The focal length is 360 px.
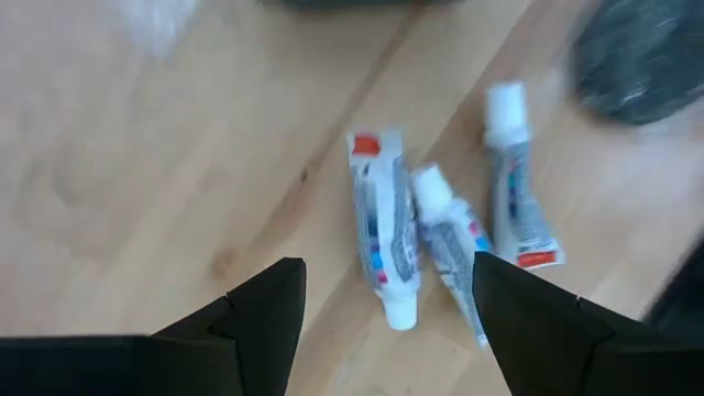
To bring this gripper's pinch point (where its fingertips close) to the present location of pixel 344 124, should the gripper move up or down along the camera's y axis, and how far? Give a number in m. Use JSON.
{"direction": "up", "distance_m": 0.057}

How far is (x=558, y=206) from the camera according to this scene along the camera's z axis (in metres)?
0.210

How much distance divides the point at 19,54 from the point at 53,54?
1.2 centimetres

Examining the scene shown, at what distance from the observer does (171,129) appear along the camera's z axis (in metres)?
0.162

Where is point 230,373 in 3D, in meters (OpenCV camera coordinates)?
(-0.020, 0.028, 0.057)

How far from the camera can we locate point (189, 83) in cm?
16.0

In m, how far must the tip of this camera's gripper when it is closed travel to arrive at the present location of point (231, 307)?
0.053

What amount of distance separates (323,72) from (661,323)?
0.277 m

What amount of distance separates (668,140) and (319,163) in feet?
0.708

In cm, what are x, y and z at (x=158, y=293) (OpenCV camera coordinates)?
(-9.5, 4.4, 17.1)

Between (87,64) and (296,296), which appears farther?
(87,64)

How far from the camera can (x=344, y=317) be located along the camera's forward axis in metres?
0.193

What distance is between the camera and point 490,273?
3.62 inches

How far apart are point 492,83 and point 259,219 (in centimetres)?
14.2

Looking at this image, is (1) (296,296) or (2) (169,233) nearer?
(1) (296,296)

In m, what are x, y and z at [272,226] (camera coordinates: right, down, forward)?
(-0.041, 0.012, 0.178)

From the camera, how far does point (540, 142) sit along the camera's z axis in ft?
0.662

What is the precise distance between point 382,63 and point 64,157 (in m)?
0.151

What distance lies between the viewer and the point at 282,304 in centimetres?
8.0

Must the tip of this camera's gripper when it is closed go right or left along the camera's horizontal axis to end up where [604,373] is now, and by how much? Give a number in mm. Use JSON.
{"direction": "right", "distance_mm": 30}

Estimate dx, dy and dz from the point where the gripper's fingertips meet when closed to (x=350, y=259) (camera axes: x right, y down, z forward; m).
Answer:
(-0.013, 0.012, 0.080)

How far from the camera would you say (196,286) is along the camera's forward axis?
0.174 metres

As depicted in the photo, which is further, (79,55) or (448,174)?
(448,174)

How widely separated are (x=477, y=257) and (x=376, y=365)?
12.8 centimetres

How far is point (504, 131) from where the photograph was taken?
17.7 centimetres
